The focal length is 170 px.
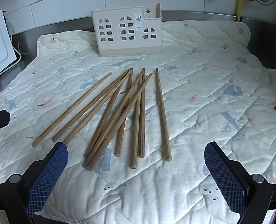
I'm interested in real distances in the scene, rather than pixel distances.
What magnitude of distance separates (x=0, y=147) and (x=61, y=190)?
0.170 meters

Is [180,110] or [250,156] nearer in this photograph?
[250,156]

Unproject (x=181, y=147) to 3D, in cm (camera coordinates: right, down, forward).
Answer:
(5.9, 5.0, 22.3)

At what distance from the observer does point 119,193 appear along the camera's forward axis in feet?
0.592

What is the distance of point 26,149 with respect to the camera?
233 millimetres

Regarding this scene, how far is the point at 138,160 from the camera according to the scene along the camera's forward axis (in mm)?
216

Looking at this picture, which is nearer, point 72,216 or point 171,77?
point 72,216

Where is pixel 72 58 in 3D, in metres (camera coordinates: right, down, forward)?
(-0.213, -0.169, 0.493)

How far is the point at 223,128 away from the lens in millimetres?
238

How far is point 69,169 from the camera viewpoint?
20.8 centimetres

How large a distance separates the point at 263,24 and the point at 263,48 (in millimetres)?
94

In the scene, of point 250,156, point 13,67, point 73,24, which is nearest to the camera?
point 250,156

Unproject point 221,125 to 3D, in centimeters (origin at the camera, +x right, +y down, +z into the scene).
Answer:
(13.2, 2.3, 24.2)

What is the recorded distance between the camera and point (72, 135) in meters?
0.253

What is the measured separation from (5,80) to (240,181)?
2.283 ft

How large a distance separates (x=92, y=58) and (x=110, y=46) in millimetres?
67

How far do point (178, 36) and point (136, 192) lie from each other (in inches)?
18.71

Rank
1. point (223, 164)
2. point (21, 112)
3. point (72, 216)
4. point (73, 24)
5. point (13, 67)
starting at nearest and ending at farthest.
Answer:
point (223, 164), point (72, 216), point (21, 112), point (73, 24), point (13, 67)

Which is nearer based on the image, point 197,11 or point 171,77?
point 171,77

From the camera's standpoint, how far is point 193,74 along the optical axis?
1.190 feet

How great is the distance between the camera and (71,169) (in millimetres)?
207

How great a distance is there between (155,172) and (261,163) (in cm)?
14.8

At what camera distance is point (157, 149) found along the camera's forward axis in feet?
0.745
